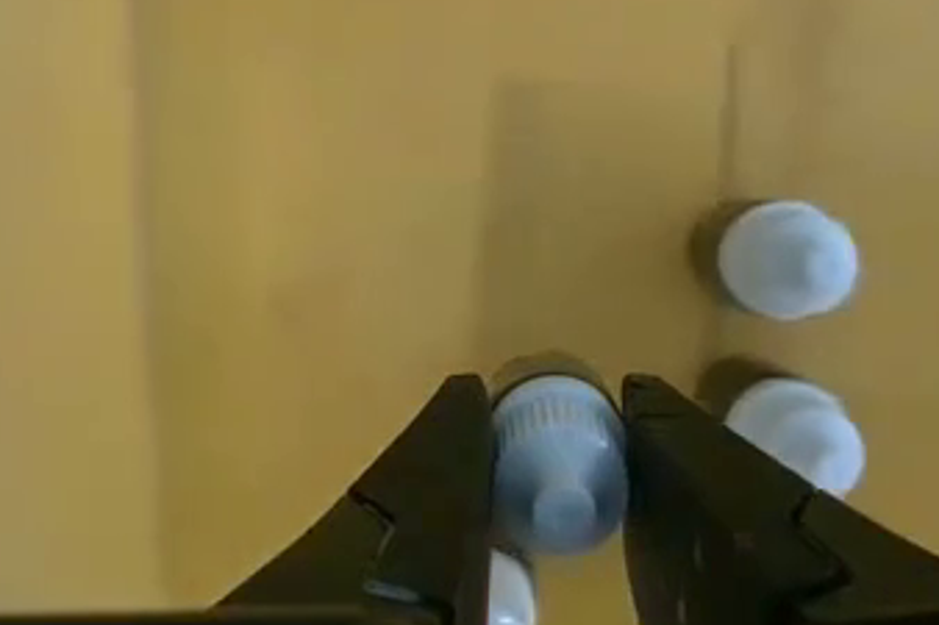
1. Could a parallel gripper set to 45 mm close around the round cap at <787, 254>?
Yes
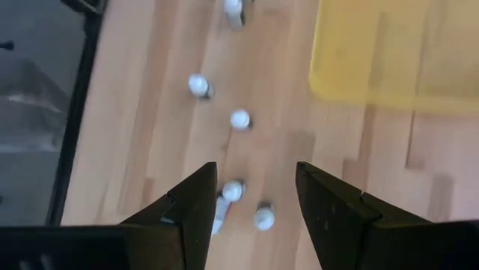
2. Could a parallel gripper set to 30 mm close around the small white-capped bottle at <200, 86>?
Yes
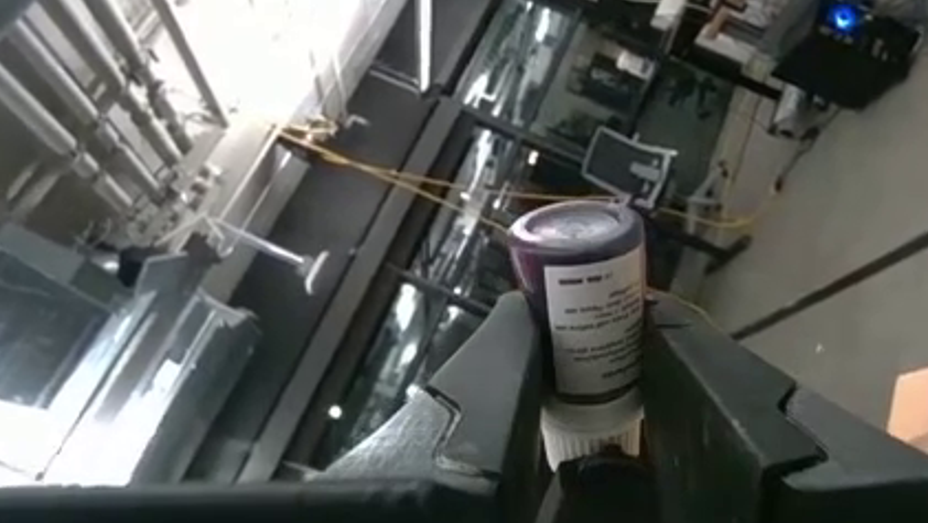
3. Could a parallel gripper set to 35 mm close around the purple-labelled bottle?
Yes
